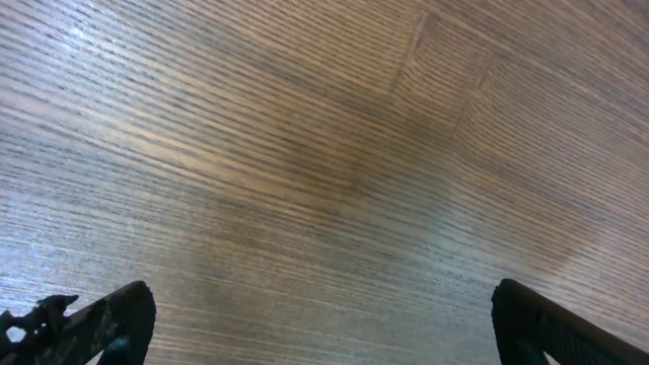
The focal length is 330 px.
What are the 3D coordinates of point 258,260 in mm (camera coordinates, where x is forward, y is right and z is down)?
(138, -28, 32)

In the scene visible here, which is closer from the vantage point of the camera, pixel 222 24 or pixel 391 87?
pixel 222 24

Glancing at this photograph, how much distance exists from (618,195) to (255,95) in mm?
204

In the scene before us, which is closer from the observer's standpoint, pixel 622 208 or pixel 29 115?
pixel 29 115

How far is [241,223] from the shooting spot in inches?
5.26

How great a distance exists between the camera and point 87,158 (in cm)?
11.6

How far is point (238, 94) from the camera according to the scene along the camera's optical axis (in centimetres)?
12.5

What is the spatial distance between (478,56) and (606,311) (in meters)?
0.18

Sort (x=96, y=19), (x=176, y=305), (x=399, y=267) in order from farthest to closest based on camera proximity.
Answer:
(x=399, y=267)
(x=176, y=305)
(x=96, y=19)

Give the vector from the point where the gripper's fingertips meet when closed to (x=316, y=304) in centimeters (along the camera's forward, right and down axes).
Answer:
(5.3, -0.3, 2.1)

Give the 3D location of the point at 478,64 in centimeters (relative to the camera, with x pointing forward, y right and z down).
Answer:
(14.8, 6.9, -5.4)

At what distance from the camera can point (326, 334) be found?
0.15 metres

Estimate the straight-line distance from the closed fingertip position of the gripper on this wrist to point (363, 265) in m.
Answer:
0.06

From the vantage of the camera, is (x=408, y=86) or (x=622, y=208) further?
(x=622, y=208)

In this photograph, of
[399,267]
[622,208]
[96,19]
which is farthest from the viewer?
[622,208]

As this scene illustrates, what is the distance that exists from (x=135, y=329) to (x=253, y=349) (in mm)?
69

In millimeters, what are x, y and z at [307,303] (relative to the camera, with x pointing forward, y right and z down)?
(147, -8, 54)

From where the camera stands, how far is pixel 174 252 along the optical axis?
12.9 centimetres

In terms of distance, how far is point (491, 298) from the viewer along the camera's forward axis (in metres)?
0.17

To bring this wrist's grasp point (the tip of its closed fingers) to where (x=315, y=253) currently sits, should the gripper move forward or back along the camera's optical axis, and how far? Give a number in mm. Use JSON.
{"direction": "forward", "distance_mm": 49}

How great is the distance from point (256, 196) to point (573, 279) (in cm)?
18.4

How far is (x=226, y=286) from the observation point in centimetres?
13.7

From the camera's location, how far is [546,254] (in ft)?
0.58

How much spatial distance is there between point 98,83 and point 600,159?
23.6cm

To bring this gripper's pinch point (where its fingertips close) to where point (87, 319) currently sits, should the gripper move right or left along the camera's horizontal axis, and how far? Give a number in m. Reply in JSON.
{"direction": "left", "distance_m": 0.051}

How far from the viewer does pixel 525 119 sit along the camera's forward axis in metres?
0.16
